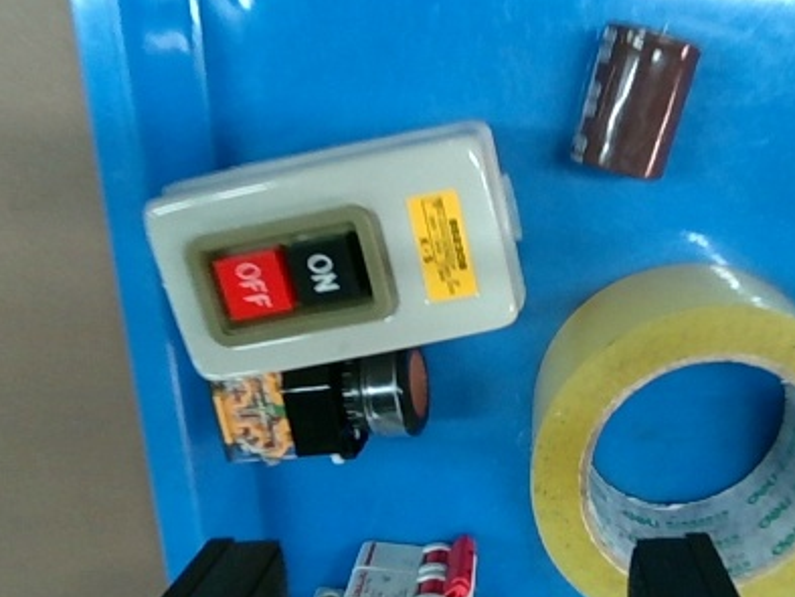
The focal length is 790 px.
The blue tray seen at (280, 1) has a depth from the camera of 24.5 cm.
Measured across, the brown cylinder seen at (644, 73) comes to 2.7 cm.
At its longest, the brown cylinder seen at (644, 73) measures roughly 4.2 cm.
Between the brown cylinder seen at (644, 73) and the tape seen at (791, 523), the distance is 15.0 cm.
Looking through the camera, the tape seen at (791, 523) is about 25.3 cm away.
